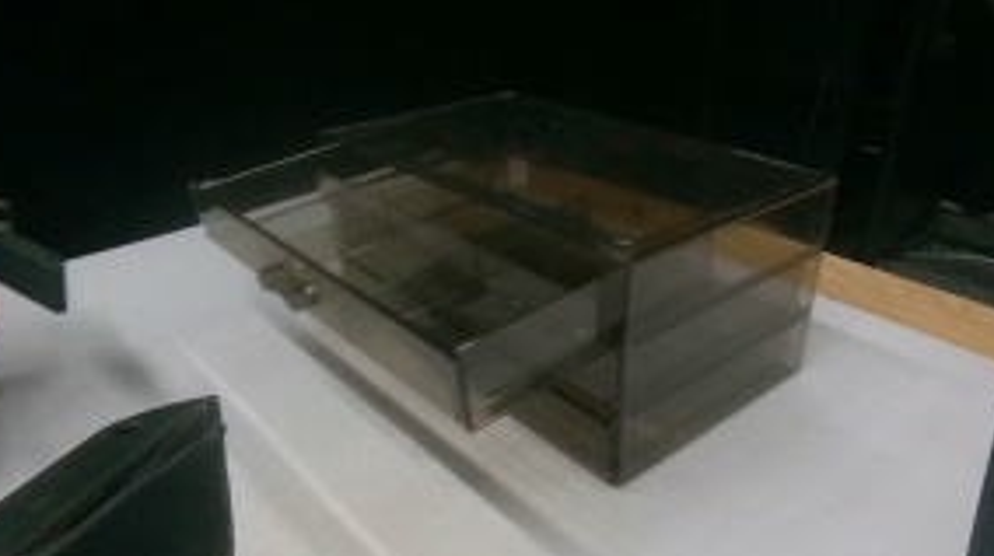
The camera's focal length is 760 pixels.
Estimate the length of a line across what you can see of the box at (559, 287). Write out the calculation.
True span ≈ 31.4 cm
Edge pixels: (192, 193), (802, 349)
Apparent span = √((802 - 192)² + (349 - 193)²) = 630 px
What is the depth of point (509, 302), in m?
0.320
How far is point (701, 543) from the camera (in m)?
0.295
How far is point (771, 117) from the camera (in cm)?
163.7
